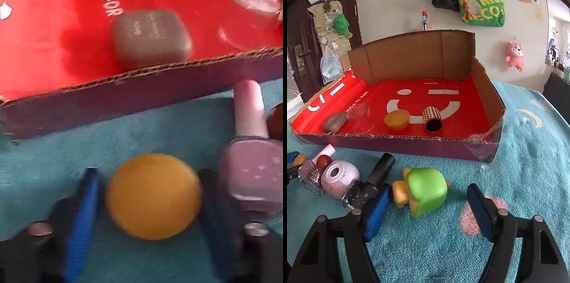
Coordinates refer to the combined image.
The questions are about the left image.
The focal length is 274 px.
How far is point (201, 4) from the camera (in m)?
0.224
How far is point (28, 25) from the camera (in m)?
0.165
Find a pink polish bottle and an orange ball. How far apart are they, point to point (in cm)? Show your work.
Pink polish bottle: at (255, 175), depth ≈ 10.8 cm
Orange ball: at (153, 195), depth ≈ 9.8 cm
Difference across the image ≈ 4.4 cm
Depth difference = 10.8 - 9.8 = 1.0 cm
Straight-line distance = √(difference across the image² + depth difference²) = √(4.4² + 1.0²) = 4.5 cm
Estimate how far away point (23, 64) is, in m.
0.140
